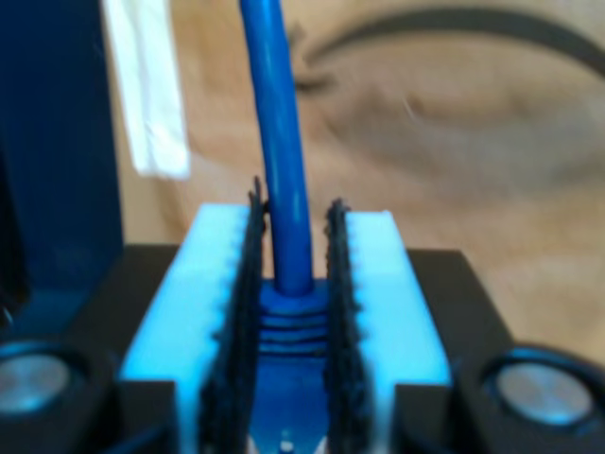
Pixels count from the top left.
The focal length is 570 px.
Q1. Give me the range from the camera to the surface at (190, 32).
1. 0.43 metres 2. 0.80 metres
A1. 1.

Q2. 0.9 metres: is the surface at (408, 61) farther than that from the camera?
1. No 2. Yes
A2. 1.

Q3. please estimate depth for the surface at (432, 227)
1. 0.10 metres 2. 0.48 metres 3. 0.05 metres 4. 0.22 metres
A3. 2.

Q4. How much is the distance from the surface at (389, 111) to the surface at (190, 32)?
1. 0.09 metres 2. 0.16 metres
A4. 2.

